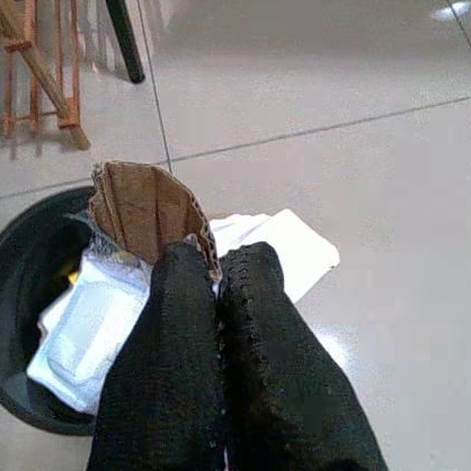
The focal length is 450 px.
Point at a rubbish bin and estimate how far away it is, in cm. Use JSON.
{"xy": [21, 274], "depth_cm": 53.6}
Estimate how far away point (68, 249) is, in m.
0.579
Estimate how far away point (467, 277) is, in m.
0.635
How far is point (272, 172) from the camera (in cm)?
72.5
